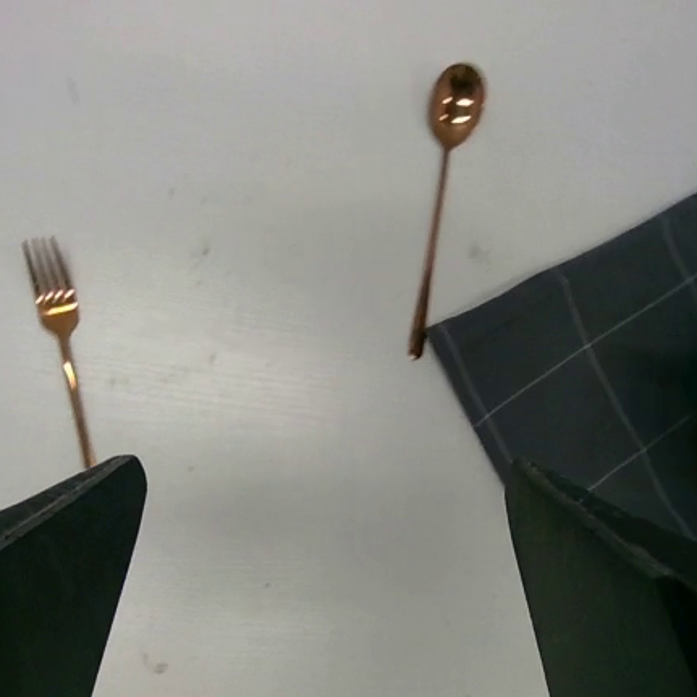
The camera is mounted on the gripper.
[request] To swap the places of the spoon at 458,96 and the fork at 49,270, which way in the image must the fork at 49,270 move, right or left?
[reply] right
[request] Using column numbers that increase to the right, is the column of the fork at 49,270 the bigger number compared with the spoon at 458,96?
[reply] no
